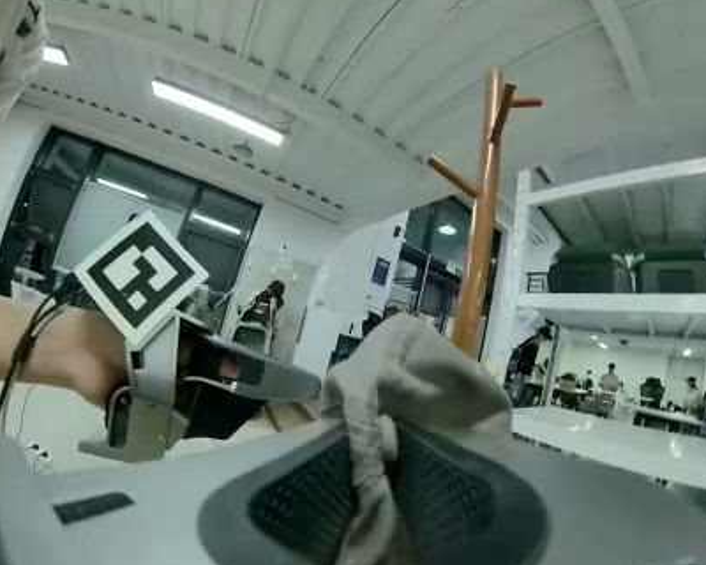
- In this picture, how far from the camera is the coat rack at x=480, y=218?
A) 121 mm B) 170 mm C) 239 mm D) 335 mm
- D) 335 mm
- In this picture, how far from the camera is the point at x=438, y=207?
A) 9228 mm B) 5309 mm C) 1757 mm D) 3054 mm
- B) 5309 mm
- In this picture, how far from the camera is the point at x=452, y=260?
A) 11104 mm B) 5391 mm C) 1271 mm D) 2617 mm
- B) 5391 mm
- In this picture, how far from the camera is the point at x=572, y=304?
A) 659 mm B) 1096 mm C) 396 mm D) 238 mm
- A) 659 mm
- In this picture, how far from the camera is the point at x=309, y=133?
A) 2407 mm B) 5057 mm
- A) 2407 mm
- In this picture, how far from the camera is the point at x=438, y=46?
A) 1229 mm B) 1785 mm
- A) 1229 mm
